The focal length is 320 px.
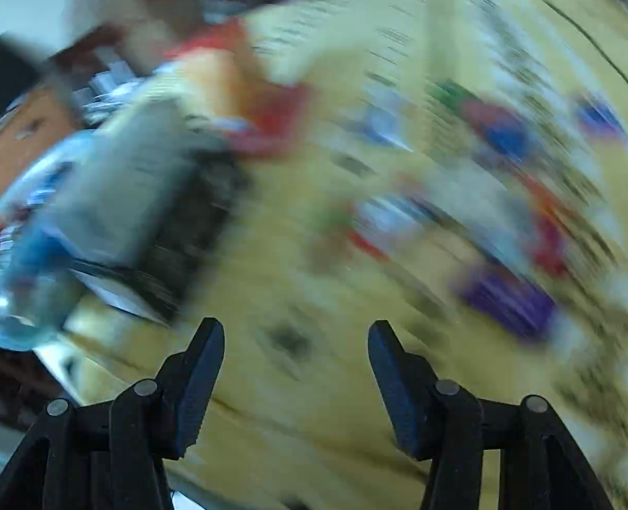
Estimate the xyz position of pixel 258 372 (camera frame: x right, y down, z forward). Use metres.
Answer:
(-0.038, 0.083, 0.211)

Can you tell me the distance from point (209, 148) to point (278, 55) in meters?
0.46

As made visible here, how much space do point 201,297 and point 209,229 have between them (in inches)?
2.42

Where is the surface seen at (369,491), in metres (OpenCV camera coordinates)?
(0.035, 0.139, 0.147)

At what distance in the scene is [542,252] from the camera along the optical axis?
7.71 inches

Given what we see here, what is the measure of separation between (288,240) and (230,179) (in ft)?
0.28

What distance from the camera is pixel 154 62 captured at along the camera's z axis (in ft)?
4.57

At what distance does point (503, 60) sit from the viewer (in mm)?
374

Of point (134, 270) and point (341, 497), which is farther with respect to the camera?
point (134, 270)

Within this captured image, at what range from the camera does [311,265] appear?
25.9 centimetres

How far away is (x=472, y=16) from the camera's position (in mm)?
513

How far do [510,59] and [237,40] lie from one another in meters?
0.42

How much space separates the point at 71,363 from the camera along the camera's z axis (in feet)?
0.84

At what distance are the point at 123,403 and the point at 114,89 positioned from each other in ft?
5.85

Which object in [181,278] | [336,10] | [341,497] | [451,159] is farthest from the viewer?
[336,10]

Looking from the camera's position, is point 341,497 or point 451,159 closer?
point 341,497

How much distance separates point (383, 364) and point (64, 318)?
33.6cm

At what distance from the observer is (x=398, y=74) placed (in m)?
0.41

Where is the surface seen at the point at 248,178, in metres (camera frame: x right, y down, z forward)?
(-0.070, -0.082, 0.329)

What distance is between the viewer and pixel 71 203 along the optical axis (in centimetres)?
16.8

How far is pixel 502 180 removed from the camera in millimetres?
241

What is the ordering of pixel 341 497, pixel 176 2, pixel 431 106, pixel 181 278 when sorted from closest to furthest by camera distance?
pixel 341 497 → pixel 181 278 → pixel 431 106 → pixel 176 2

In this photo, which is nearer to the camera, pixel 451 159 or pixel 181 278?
pixel 181 278
